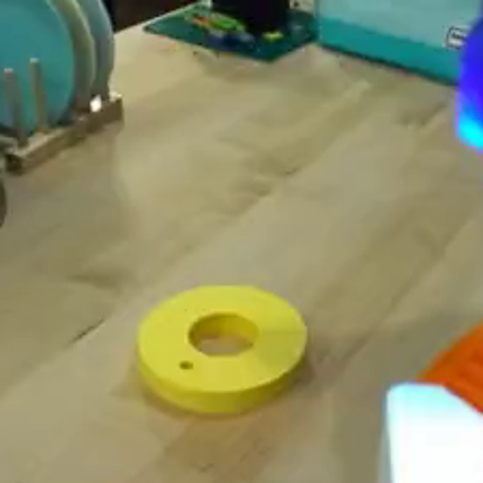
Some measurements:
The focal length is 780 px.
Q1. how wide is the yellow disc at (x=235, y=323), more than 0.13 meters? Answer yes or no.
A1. no

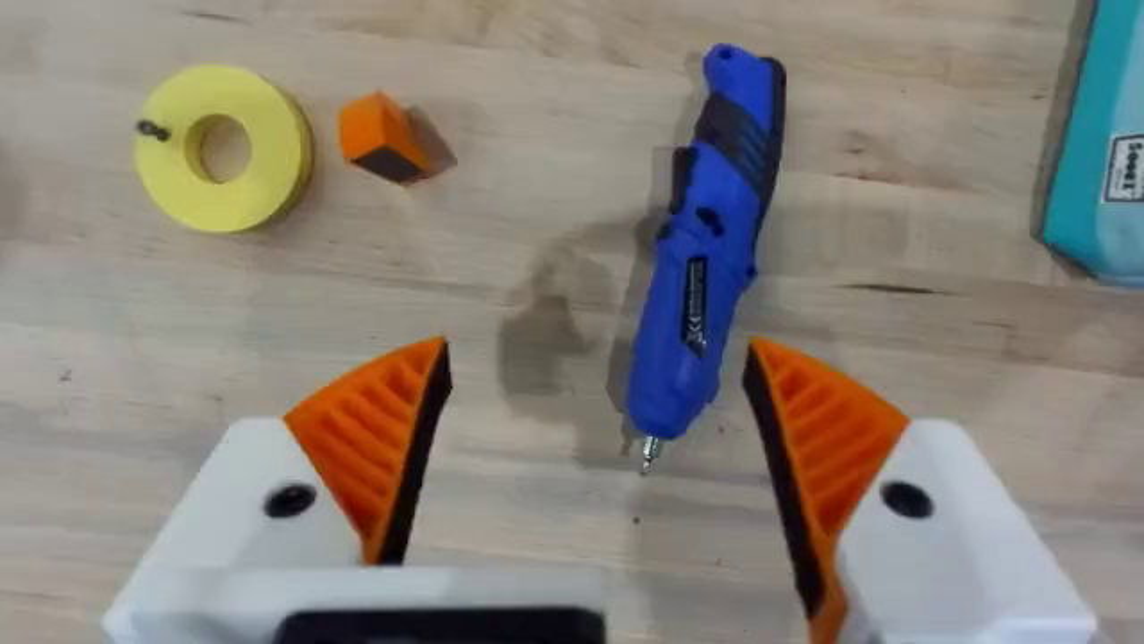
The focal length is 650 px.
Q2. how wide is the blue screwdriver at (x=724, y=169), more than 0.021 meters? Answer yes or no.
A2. yes

